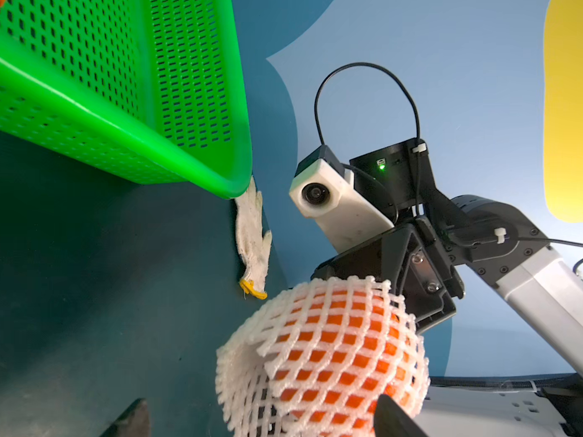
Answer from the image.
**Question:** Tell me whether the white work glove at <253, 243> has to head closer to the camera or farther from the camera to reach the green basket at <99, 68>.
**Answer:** closer

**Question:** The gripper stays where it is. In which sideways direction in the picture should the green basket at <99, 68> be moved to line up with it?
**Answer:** right

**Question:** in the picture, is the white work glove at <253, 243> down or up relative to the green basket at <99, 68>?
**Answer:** down

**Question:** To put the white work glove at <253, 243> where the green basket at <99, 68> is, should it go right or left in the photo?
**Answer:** left

